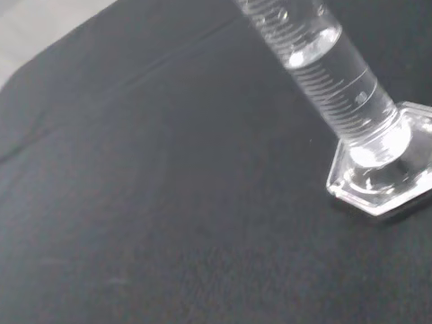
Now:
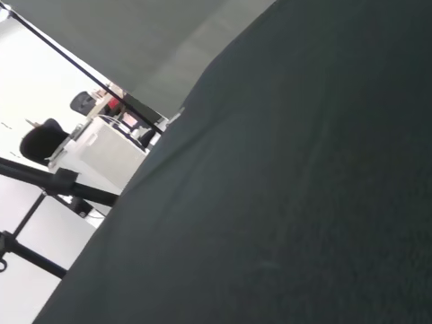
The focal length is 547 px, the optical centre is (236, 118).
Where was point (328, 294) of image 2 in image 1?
[177, 305]
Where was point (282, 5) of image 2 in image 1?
[100, 23]
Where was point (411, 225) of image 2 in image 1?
[244, 245]
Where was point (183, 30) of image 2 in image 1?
out of view
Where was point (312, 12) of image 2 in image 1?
[136, 38]
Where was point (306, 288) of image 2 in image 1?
[157, 301]
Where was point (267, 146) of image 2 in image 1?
[101, 170]
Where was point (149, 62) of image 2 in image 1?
out of view
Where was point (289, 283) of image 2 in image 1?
[139, 297]
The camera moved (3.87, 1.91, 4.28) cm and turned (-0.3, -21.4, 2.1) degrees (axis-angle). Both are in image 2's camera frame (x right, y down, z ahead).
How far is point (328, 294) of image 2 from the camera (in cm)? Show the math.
Same point in image 1: (177, 305)
Lens distortion: small
Corrected for the turn = (177, 305) rotated by (0.3, 21.4, -2.1) degrees = (392, 306)
Shift in x = 392 - 328 = 64 px
Pixels from centre = 392 - 236 = 156 px
Depth = (focal length · move right - pixels from centre · move ahead) / shift = (547 · 3.87 - 156 · 4.28) / 64 = (2116.89 - 667.68) / 64 = 1449.21 / 64 = 22.6 cm
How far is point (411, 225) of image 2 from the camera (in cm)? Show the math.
Same point in image 1: (244, 245)
Lens distortion: small
Corrected for the turn = (244, 245) rotated by (0.3, 21.4, -2.1) degrees = (465, 248)
Shift in x = 465 - 411 = 54 px
Pixels from centre = 465 - 236 = 229 px
Depth = (focal length · move right - pixels from centre · move ahead) / shift = (547 · 3.87 - 229 · 4.28) / 54 = (2116.89 - 980.12) / 54 = 1136.77 / 54 = 21.1 cm
